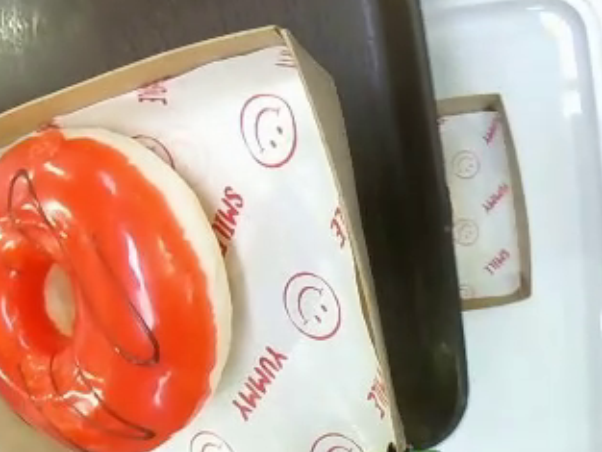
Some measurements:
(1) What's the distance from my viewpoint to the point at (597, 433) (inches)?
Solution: 17.7 in
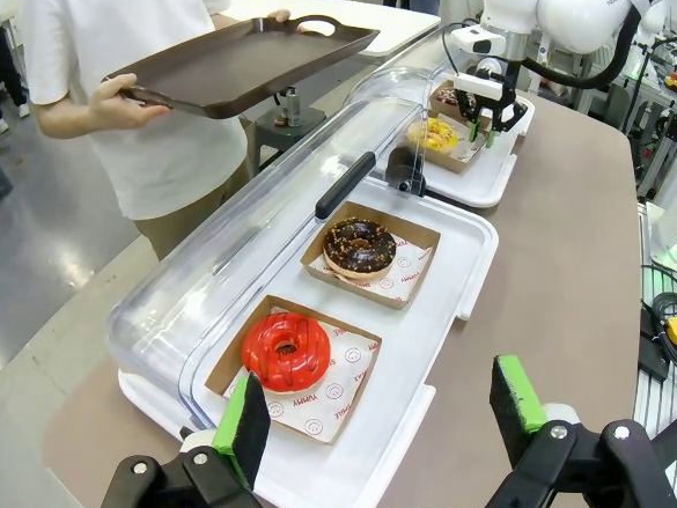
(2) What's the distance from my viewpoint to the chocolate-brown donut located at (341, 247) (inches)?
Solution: 20.4 in
